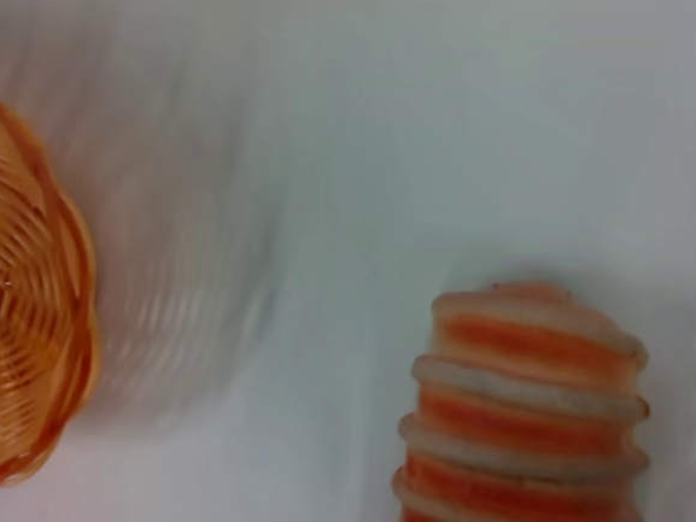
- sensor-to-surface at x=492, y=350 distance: 17.7 centimetres.
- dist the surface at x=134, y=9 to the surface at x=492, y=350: 16.1 centimetres.
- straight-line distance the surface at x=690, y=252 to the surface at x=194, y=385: 15.0 centimetres.
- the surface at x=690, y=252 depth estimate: 19.8 centimetres.
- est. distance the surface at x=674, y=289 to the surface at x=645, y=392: 2.9 centimetres.
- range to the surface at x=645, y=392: 19.8 centimetres.
